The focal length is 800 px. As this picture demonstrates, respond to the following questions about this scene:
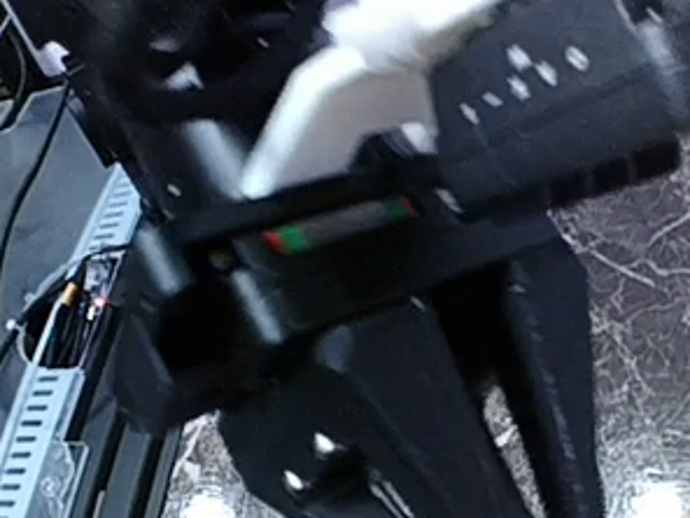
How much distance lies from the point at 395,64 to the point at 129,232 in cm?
46.6

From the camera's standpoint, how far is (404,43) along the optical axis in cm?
10.7

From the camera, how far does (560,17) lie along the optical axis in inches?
3.46

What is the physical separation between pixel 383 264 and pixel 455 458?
36 millimetres

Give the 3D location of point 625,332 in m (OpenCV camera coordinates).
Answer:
(0.144, 0.036, 0.393)

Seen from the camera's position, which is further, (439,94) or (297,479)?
(297,479)

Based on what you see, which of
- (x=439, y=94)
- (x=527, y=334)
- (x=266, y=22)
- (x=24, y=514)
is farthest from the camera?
(x=24, y=514)

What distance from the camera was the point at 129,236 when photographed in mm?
548

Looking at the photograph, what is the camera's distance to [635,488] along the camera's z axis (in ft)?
1.104

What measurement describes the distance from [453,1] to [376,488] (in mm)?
104

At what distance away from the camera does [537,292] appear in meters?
0.151

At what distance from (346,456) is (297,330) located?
4.2 centimetres

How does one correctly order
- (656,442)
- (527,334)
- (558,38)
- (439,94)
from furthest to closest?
(656,442) → (527,334) → (439,94) → (558,38)

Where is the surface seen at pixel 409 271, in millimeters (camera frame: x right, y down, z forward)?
(11, 2, 141)

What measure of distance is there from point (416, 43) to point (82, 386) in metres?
0.414

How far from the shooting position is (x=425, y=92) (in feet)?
0.392

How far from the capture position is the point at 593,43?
0.279 ft

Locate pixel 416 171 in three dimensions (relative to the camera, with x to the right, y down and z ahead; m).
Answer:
(0.014, -0.017, 0.154)

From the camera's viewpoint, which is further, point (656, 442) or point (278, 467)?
point (656, 442)

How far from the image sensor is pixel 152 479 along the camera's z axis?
1.357 feet

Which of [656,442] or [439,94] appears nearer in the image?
[439,94]

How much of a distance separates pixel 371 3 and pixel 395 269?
0.050 metres

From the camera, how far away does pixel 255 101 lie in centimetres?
16.1
